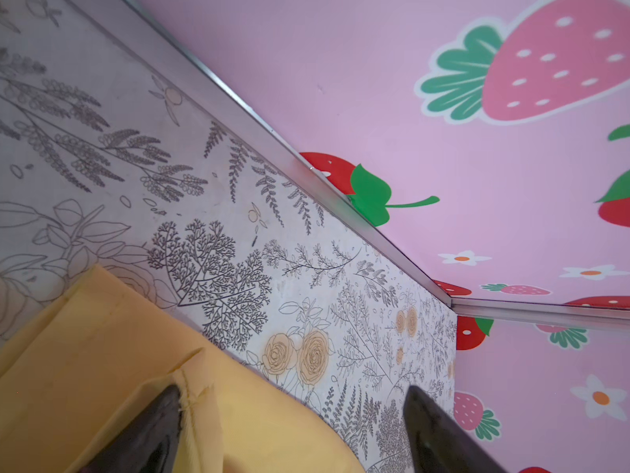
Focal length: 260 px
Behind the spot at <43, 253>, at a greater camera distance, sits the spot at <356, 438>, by 15.7 centimetres.
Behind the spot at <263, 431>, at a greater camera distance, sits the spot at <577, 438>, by 28.3 centimetres.
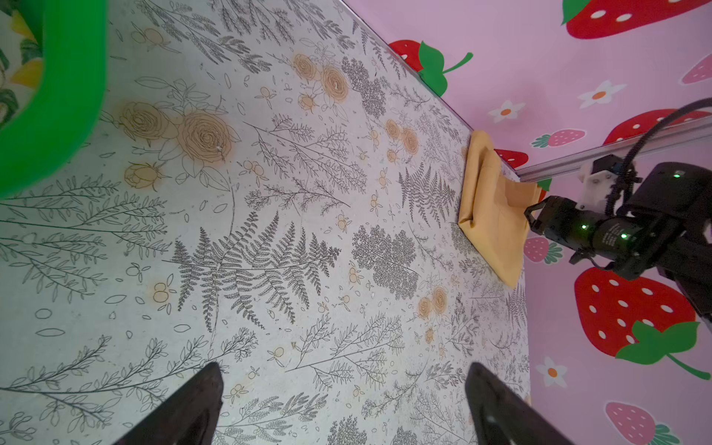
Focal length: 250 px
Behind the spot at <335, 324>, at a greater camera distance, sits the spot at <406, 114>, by 11.8 centimetres.
